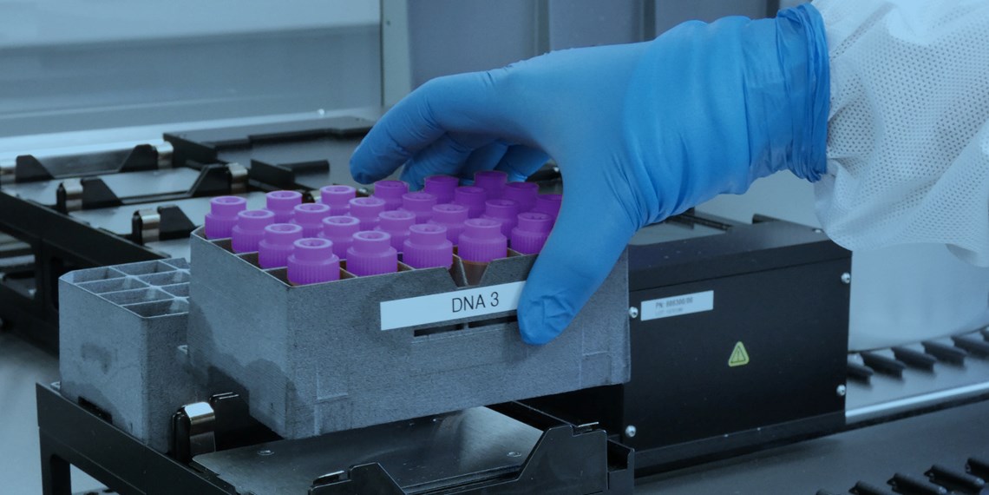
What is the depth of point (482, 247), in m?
0.82
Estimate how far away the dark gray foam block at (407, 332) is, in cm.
80.6
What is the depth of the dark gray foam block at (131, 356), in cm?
85.9
